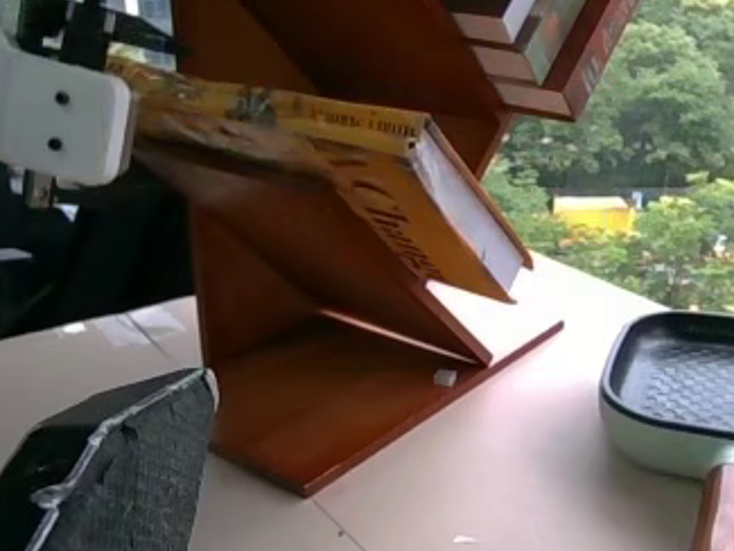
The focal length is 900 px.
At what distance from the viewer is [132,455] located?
81mm

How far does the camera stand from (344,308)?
2.275ft

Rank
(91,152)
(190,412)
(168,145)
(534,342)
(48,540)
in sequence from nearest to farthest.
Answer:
(48,540) < (190,412) < (91,152) < (168,145) < (534,342)

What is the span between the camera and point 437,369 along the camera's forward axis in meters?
0.638

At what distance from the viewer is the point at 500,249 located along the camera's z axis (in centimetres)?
46.5

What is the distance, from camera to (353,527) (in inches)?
18.63

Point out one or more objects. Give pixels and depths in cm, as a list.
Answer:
- book [330, 156]: 41.1 cm

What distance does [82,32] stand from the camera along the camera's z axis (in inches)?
15.41

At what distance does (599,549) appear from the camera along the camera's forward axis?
0.441 m

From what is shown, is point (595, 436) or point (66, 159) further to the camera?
point (595, 436)

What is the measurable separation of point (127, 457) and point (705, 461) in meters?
0.460

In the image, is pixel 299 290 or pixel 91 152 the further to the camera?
pixel 299 290

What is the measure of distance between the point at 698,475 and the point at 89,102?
0.368m

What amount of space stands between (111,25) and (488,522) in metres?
0.308

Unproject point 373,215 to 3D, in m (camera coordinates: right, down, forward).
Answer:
(0.004, -0.031, 0.463)

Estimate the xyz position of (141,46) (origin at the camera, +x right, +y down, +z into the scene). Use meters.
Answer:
(-0.106, -0.108, 0.434)

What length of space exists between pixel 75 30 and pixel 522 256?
0.810ft

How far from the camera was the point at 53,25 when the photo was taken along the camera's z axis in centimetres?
40.9
